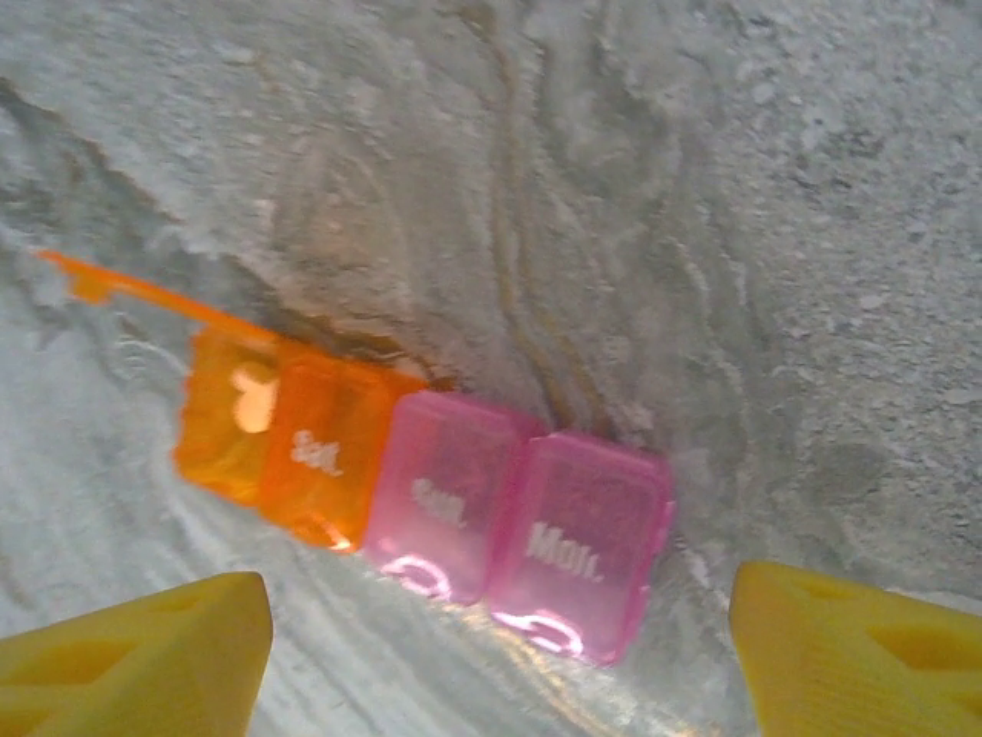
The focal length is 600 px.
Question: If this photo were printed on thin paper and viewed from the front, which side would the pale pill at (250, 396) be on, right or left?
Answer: Left.

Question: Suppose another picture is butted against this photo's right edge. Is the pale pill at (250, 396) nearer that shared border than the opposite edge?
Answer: No.

